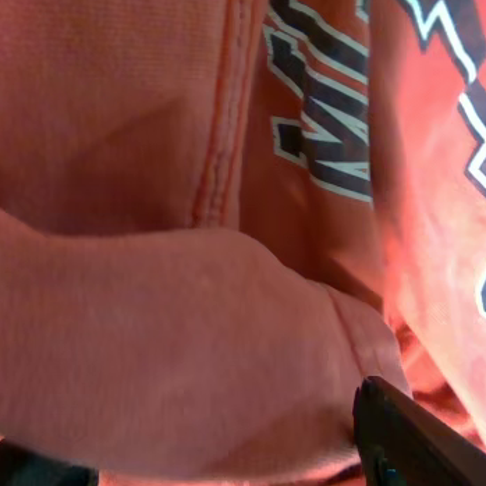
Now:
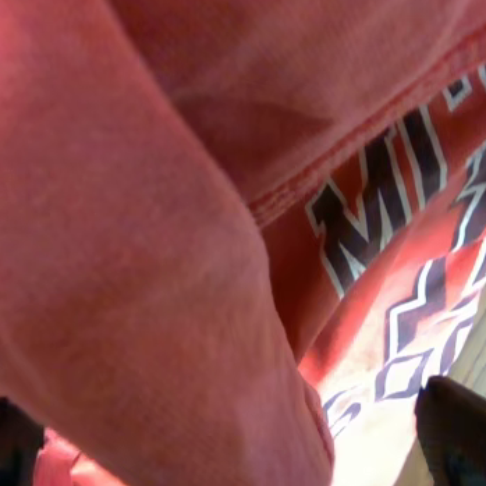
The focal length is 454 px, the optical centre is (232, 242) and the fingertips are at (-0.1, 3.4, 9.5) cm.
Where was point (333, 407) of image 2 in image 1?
out of view
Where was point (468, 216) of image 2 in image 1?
[455, 39]
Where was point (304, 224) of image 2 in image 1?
[284, 166]
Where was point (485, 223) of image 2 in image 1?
[479, 30]
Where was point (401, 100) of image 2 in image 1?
[231, 30]
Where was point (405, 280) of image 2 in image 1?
[459, 133]
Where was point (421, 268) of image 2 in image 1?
[460, 113]
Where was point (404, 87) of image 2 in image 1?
[220, 20]
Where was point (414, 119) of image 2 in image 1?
[290, 17]
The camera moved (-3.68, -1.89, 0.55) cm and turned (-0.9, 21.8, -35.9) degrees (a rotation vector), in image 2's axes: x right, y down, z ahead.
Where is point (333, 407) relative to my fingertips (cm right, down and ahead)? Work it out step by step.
Match in image 1: out of view, so can't triangulate
Depth: about 18.8 cm
Right of the camera = (x - centre x) * depth / focal length = (333 - 232) * 18.8 / 454 = 4.2 cm
Down from the camera = (y - centre y) * depth / focal length = (407 - 242) * 18.8 / 454 = 6.8 cm
Offset = (right, down, depth) - fingertips = (4.2, 6.8, 18.8) - (-0.1, 3.4, 9.5) = (4.3, 3.4, 9.3) cm
Between the fingers? no
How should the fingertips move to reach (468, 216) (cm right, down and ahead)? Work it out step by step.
Match in image 1: (455, 39)
Lens distortion: small
Corrected for the turn = (455, 39) rotated by (0.9, -21.8, 35.9) degrees = (342, 158)
Shift in x = 342 - 468 = -126 px
Pixels from centre = 342 - 232 = 110 px
Depth = (focal length * move right - pixels from centre * move ahead) / shift = (454 * (-3.68) - 110 * 0.55) / (-126) = (-1670.72 - 60.5) / (-126) = -1731.22 / (-126) = 13.7 cm
Right of the camera = (x - centre x) * depth / focal length = (468 - 232) * 13.7 / 454 = 7.1 cm
Down from the camera = (y - centre y) * depth / focal length = (216 - 242) * 13.7 / 454 = -0.8 cm
Offset = (right, down, depth) - fingertips = (7.1, -0.8, 13.7) - (-0.1, 3.4, 9.5) = (7.2, -4.2, 4.2) cm
Between the fingers? no
